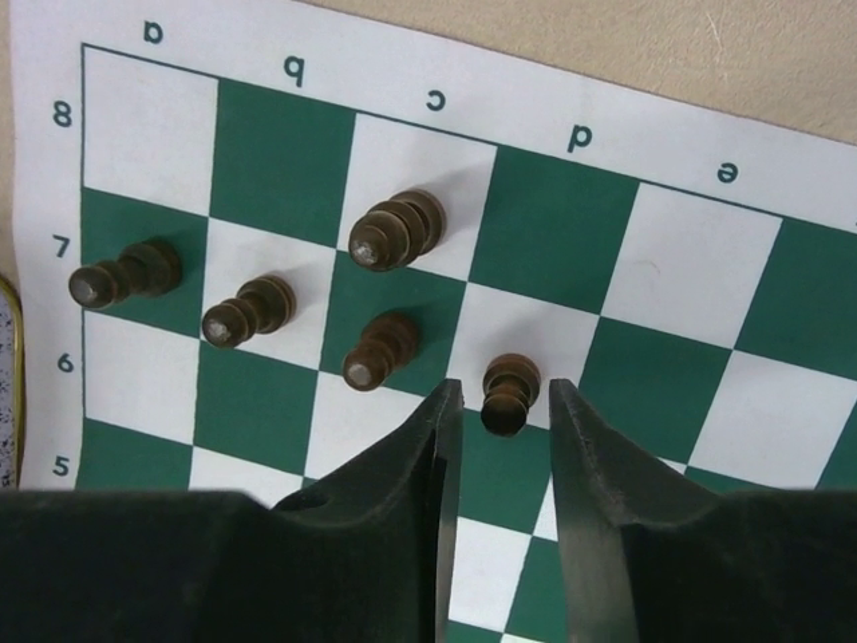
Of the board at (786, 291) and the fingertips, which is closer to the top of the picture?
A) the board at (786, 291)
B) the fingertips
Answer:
A
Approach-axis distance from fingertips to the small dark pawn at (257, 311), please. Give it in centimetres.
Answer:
1.7 centimetres
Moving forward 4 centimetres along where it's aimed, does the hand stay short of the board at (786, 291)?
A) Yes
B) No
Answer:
B
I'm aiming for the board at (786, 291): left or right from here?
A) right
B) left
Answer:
A
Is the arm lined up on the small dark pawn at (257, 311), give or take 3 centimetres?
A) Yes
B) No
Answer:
B
